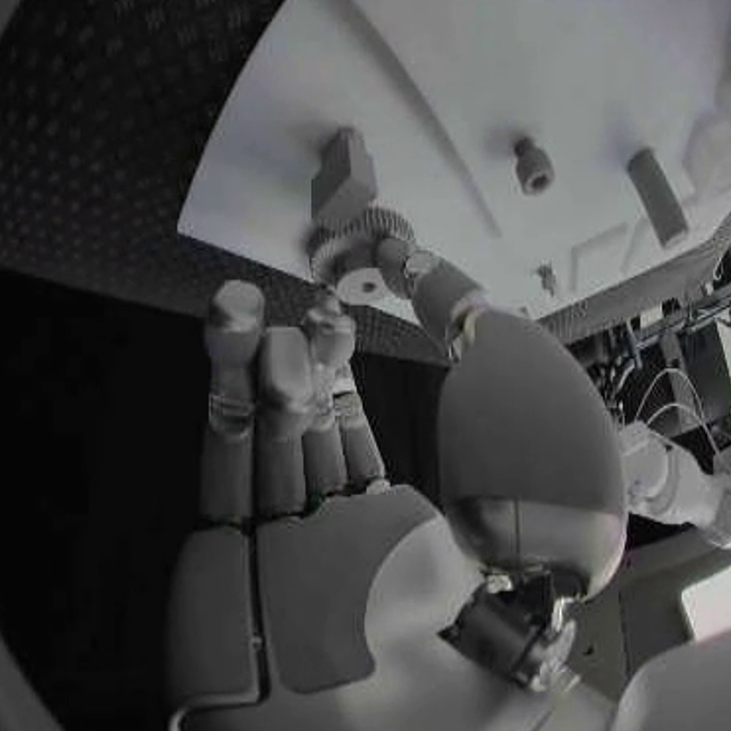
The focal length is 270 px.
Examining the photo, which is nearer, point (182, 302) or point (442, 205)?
point (442, 205)

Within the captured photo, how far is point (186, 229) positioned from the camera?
11.1cm

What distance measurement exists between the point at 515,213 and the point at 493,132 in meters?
0.054

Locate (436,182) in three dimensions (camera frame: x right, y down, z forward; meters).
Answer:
(0.031, -0.066, 0.106)

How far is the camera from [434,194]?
0.113m

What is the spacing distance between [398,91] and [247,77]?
49mm

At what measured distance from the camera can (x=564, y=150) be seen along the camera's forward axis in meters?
0.077

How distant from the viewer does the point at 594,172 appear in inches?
3.38

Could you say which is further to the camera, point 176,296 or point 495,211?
point 176,296

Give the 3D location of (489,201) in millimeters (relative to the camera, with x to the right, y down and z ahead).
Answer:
(57, -61, 105)

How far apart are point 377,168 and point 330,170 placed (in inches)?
1.18

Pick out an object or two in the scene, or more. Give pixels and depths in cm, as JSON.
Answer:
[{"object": "small gear", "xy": [365, 241], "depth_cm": 12.3}]

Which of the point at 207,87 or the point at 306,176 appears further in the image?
the point at 306,176

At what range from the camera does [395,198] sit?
114mm

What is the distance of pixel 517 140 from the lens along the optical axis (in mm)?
76

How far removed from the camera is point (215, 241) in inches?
4.89

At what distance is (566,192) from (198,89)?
16.9 centimetres

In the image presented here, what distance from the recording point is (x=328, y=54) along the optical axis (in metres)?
0.057
